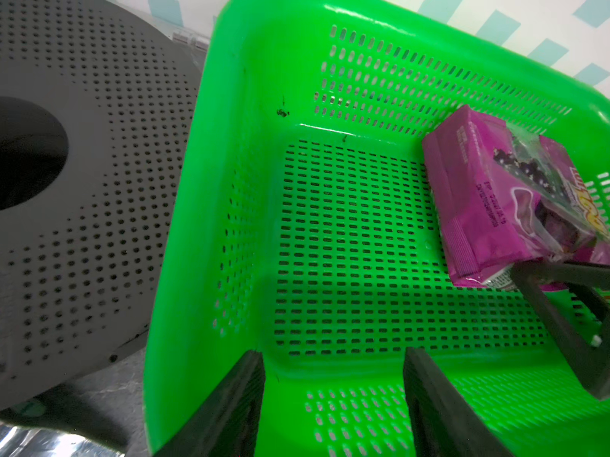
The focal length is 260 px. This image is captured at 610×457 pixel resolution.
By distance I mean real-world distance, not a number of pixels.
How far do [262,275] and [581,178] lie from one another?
0.332 m

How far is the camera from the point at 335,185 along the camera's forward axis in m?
0.232

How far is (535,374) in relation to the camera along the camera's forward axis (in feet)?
0.671

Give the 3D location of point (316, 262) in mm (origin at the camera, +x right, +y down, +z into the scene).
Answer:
(11, 26, 208)

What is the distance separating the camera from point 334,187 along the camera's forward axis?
0.232m

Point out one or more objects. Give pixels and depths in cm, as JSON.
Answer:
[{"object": "pack", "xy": [507, 205], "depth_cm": 18.3}]

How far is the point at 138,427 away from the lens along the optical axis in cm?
16.2

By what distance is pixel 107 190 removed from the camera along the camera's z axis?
133mm

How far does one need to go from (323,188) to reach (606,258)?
0.244m

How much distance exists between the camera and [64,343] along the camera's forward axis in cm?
11.3

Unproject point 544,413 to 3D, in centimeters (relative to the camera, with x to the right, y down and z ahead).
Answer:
(15.8, 11.4, 15.7)

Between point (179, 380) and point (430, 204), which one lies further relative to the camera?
point (430, 204)

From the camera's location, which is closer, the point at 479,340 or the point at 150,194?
the point at 150,194

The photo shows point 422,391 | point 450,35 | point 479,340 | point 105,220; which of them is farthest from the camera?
point 479,340

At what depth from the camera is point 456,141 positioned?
0.710 ft

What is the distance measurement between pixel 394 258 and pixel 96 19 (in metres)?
0.251

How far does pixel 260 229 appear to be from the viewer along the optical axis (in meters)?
0.195

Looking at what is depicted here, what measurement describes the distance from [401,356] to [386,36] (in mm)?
225
